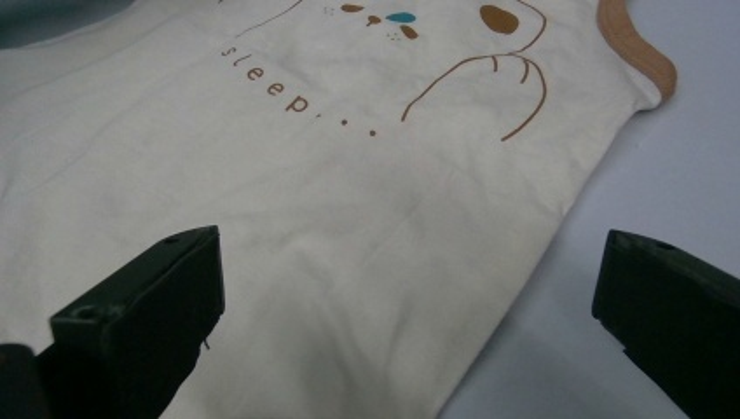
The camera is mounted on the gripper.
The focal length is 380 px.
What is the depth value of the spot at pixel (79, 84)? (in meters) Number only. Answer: 0.204
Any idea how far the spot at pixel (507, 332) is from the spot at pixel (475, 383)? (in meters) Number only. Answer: 0.018
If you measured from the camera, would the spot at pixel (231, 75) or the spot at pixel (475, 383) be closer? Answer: spot at pixel (475, 383)
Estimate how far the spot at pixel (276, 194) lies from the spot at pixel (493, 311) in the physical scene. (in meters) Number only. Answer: 0.090
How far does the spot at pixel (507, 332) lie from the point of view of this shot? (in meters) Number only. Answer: 0.115
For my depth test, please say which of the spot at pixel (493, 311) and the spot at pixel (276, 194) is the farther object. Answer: spot at pixel (276, 194)
